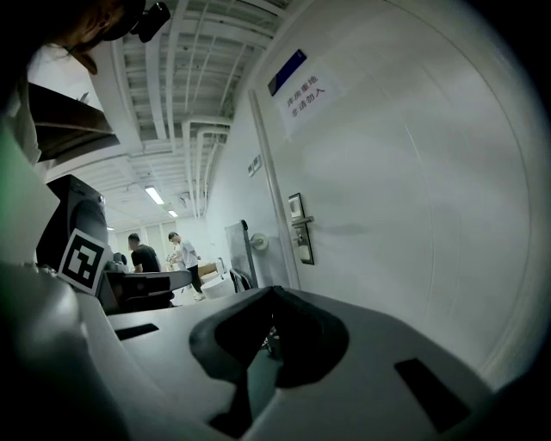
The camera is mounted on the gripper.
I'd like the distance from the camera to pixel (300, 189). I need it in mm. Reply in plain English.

Relative to the camera, pixel (300, 189) sits at a depth of 556 mm.

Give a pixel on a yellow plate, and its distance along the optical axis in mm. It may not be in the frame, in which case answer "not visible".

not visible

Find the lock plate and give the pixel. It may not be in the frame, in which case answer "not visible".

(300, 228)

